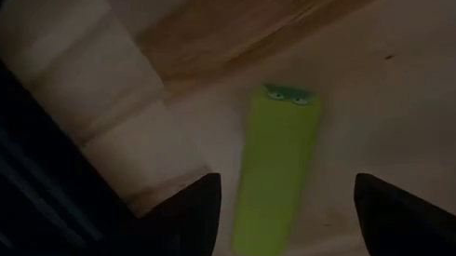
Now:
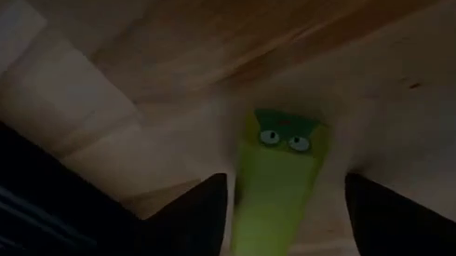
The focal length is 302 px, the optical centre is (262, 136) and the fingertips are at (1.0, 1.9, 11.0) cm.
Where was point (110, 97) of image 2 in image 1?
[143, 76]
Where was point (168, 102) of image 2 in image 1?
[192, 79]
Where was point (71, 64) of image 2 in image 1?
[118, 46]
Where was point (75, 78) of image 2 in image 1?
[118, 59]
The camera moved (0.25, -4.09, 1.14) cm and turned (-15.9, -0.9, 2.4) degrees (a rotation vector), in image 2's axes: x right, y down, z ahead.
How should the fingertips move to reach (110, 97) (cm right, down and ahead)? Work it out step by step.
In image 1: (143, 76)
Lens distortion: small
With the camera's turn undone = (143, 76) rotated by (15.9, 0.9, -2.4) degrees = (133, -12)
Shift in y = -12 - 97 = -109 px
Pixels from centre = -12 - 136 = -148 px
Depth = (focal length * move down - pixels from centre * move ahead) / shift = (302 * (-4.09) - (-148) * 1.14) / (-109) = (-1235.18 - (-168.72)) / (-109) = -1066.46 / (-109) = 9.8 cm
Right of the camera = (x - centre x) * depth / focal length = (110 - 262) * 9.8 / 302 = -4.9 cm
Down from the camera = (y - centre y) * depth / focal length = (97 - 136) * 9.8 / 302 = -1.3 cm
Offset = (right, down, depth) - fingertips = (-4.9, -1.3, 9.8) - (1.0, 1.9, 11.0) = (-5.9, -3.2, -1.2) cm
Would the fingertips close on that exact spot? no
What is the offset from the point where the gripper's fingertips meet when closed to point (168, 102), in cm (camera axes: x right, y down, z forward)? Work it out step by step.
In image 1: (192, 79)
Lens distortion: small
With the camera's turn undone = (192, 79) rotated by (15.9, 0.9, -2.4) degrees = (186, -11)
Shift in y = -11 - 102 = -113 px
Pixels from centre = -11 - 136 = -147 px
Depth = (focal length * move down - pixels from centre * move ahead) / shift = (302 * (-4.09) - (-147) * 1.14) / (-113) = (-1235.18 - (-167.58)) / (-113) = -1067.6 / (-113) = 9.4 cm
Right of the camera = (x - centre x) * depth / focal length = (168 - 262) * 9.4 / 302 = -2.9 cm
Down from the camera = (y - centre y) * depth / focal length = (102 - 136) * 9.4 / 302 = -1.1 cm
Offset = (right, down, depth) - fingertips = (-2.9, -1.1, 9.4) - (1.0, 1.9, 11.0) = (-3.9, -3.0, -1.6) cm
Would the fingertips close on that exact spot? no
